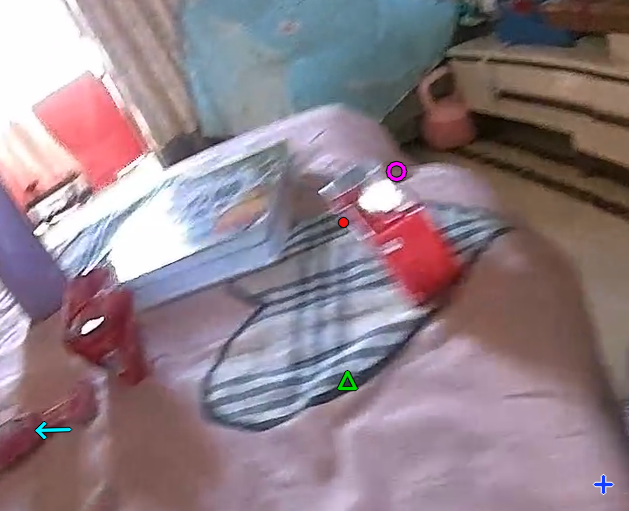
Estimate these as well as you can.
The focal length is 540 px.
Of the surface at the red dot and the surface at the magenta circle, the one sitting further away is the surface at the magenta circle.
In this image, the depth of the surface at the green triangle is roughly ten inches.
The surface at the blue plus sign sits six inches from the camera.
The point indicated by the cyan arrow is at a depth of twelve inches.
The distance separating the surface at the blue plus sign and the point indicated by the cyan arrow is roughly thirteen inches.
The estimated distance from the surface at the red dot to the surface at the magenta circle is four inches.
